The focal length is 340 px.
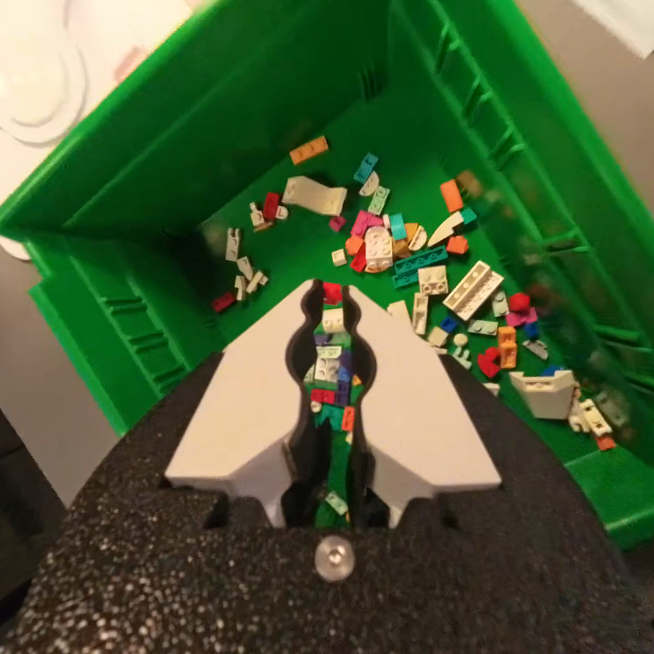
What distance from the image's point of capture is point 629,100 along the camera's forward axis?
181 mm

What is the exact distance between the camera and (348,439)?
229 mm

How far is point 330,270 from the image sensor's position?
224 mm

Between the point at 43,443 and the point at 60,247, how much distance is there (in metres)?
0.218

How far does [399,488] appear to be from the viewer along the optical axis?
0.069 metres

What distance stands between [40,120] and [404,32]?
0.845ft

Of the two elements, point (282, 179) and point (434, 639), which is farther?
point (282, 179)

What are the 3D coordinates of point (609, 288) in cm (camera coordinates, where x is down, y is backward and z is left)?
(-1.5, -12.9, -10.9)

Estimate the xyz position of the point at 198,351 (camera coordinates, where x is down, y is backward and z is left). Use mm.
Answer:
(15, -213, 81)

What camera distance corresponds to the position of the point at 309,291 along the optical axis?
0.124 metres

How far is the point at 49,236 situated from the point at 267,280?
116mm

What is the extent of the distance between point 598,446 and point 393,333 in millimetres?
191

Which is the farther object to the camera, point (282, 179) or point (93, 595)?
point (282, 179)

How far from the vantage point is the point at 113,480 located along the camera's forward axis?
0.211ft

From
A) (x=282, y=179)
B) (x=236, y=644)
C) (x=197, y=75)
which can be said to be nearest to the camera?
(x=236, y=644)

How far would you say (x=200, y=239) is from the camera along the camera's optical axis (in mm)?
240

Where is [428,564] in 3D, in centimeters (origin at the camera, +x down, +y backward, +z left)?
(3.4, -4.9, -1.5)

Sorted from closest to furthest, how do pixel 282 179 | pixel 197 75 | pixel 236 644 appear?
pixel 236 644
pixel 197 75
pixel 282 179

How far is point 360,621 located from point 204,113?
7.36 inches

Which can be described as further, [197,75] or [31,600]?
[197,75]

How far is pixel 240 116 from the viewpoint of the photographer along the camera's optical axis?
168mm

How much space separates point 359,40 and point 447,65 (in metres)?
0.051

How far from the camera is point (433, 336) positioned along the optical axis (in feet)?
0.690
